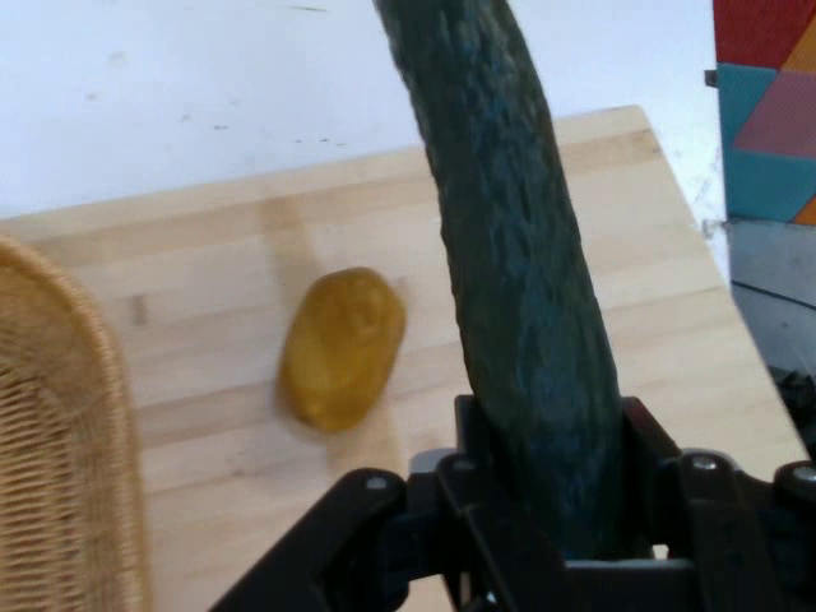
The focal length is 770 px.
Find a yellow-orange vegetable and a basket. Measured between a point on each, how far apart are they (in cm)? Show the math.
Yellow-orange vegetable: at (347, 330), depth ≈ 39.0 cm
Basket: at (72, 529), depth ≈ 39.7 cm
Difference in the image plane ≈ 17.3 cm
Depth difference = 39.7 - 39.0 = 0.7 cm
Distance = sqrt(difference in the image plane^2 + depth difference^2) = sqrt(17.3^2 + 0.7^2) = 17.3 cm
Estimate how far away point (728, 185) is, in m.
1.058
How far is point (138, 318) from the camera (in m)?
0.451
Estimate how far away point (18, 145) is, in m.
0.516
